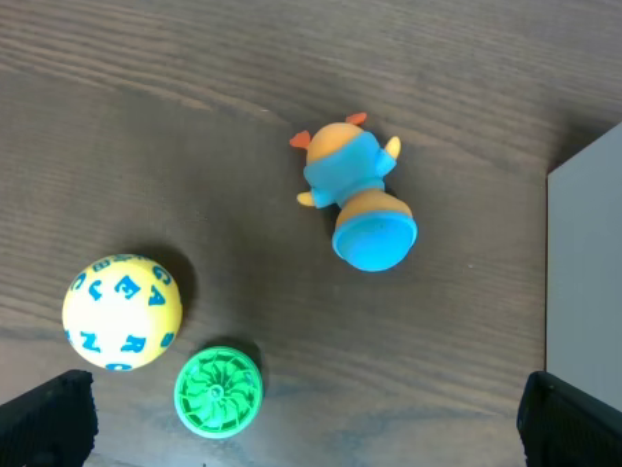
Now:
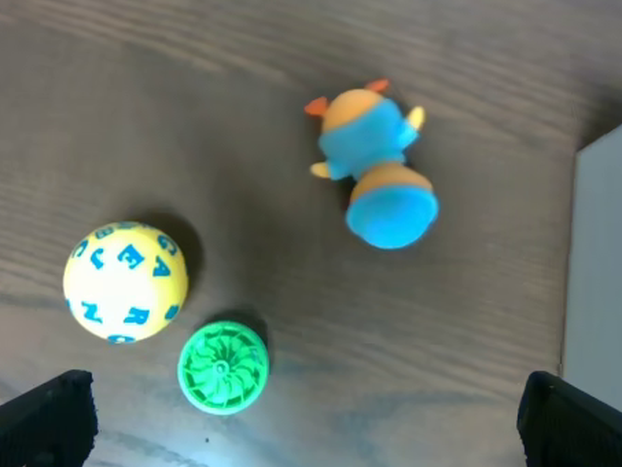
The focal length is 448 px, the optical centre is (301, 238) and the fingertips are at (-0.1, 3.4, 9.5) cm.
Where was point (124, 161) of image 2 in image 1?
[118, 197]
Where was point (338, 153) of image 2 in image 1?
[322, 182]
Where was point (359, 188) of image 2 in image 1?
[342, 215]
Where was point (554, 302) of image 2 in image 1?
[535, 317]
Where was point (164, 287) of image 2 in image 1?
[159, 316]
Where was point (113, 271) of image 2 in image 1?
[110, 301]
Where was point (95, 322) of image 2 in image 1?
[93, 351]
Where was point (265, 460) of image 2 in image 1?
out of view
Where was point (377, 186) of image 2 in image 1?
[359, 213]
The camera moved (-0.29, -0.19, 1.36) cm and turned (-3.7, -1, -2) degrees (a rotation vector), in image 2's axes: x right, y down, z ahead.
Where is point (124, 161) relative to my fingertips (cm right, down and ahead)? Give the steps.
In image 1: (118, 197)
Lens distortion: small
Without the rotation = (118, 197) rotated by (3.7, 1, 2) degrees = (128, 162)
Shift in x = 128 - 124 = 4 px, too small to triangulate
Depth: about 30.2 cm
Right of the camera = (x - centre x) * depth / focal length = (124 - 301) * 30.2 / 448 = -11.9 cm
Down from the camera = (y - centre y) * depth / focal length = (161 - 238) * 30.2 / 448 = -5.2 cm
Offset = (right, down, depth) - fingertips = (-11.9, -5.2, 30.2) - (-0.1, 3.4, 9.5) = (-11.8, -8.6, 20.7) cm
Between the fingers? no
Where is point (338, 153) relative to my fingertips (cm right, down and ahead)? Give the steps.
In image 1: (322, 182)
Lens distortion: small
Without the rotation = (322, 182) rotated by (3.7, 1, 2) degrees = (333, 153)
Shift in x = 333 - 338 = -5 px, too small to triangulate
Depth: about 28.2 cm
Right of the camera = (x - centre x) * depth / focal length = (338 - 301) * 28.2 / 448 = 2.3 cm
Down from the camera = (y - centre y) * depth / focal length = (153 - 238) * 28.2 / 448 = -5.4 cm
Offset = (right, down, depth) - fingertips = (2.3, -5.4, 28.2) - (-0.1, 3.4, 9.5) = (2.4, -8.8, 18.7) cm
Between the fingers? no
